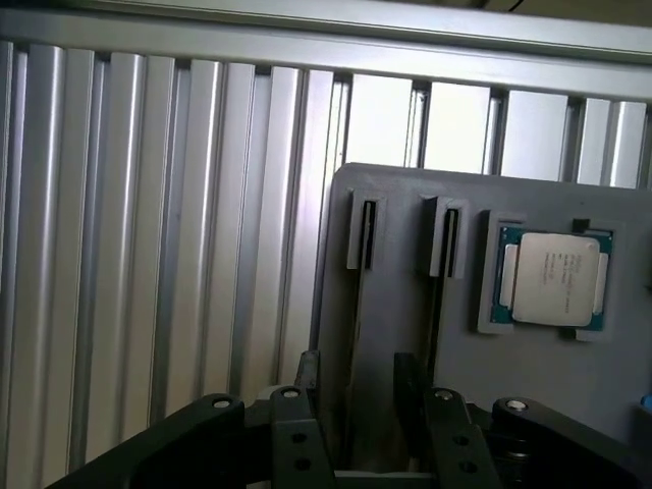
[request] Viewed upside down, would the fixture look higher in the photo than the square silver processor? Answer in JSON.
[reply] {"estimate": "yes"}
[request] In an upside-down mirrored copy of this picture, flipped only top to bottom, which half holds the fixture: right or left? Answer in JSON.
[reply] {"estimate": "right"}
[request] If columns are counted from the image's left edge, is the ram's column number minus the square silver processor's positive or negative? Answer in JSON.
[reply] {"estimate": "negative"}
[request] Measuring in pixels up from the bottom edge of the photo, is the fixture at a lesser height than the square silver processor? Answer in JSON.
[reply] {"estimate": "yes"}
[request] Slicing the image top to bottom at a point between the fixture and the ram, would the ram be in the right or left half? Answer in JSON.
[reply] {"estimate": "left"}
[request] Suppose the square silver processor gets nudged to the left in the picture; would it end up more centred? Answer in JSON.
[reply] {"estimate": "yes"}
